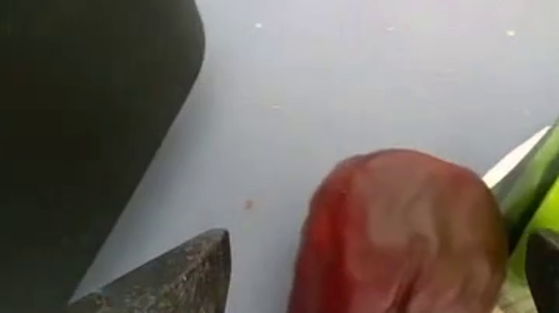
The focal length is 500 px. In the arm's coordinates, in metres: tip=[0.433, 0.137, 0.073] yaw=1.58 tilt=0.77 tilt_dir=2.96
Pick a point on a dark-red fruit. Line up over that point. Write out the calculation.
Dark-red fruit: pixel (399, 273)
Where the gripper would land: (369, 272)
Offset right in the picture ≈ 0.007 m
Offset up in the picture ≈ 0.000 m
Picture right, in the arm's axes = (cos(yaw), sin(yaw)) = (cos(1.58), sin(1.58)) = (-0.009, 1.000)
Picture up, in the arm's axes = (-sin(yaw), cos(yaw)) = (-1.000, -0.009)
Move = offset right × picture right + offset up × picture up = 0.007 × (-0.009, 1.000) + 0.000 × (-1.000, -0.009) = (0.000, 0.007) m
New position = tip + move = (0.433, 0.137) + (0.000, 0.007) = (0.433, 0.144) m
Distance to move = √(0.000² + 0.007²) = 0.007 m
Lined up to begin with (within 0.02 m)? 0.007 < 0.02, so yes
